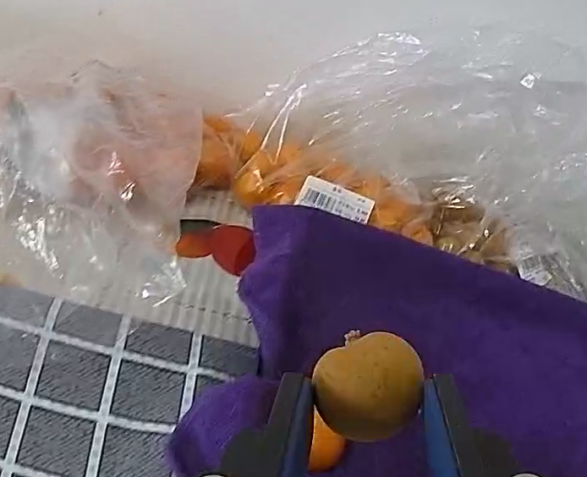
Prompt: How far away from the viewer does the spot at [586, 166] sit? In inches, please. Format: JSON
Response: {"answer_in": 16.2}

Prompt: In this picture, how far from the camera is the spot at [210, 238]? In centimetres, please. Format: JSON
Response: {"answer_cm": 37.3}

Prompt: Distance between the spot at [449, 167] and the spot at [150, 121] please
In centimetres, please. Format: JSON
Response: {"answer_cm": 25.0}

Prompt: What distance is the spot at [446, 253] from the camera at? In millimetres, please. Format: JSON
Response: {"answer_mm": 369}

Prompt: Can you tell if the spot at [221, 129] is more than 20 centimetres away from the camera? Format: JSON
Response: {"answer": true}

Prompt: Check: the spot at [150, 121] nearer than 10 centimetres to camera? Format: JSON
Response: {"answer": false}

